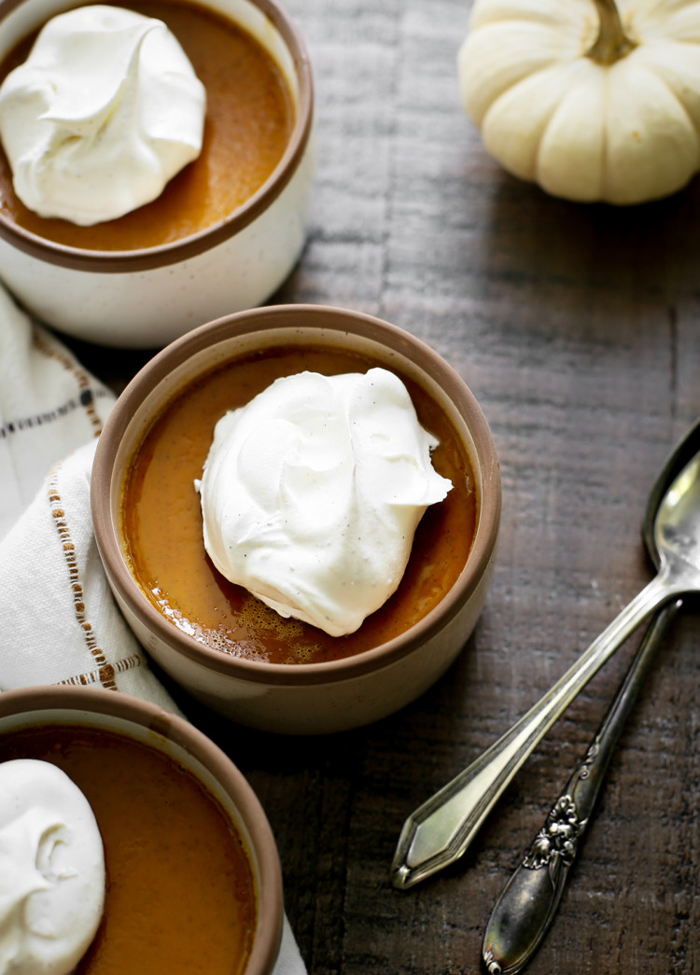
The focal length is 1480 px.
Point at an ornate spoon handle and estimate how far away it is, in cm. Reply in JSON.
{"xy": [511, 750], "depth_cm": 34.5}
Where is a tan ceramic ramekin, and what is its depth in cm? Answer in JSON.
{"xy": [326, 679], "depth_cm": 31.0}
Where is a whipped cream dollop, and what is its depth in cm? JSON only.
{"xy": [320, 494], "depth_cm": 32.7}
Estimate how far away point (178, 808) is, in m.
0.318
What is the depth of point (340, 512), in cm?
32.1
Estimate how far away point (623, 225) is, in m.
0.418
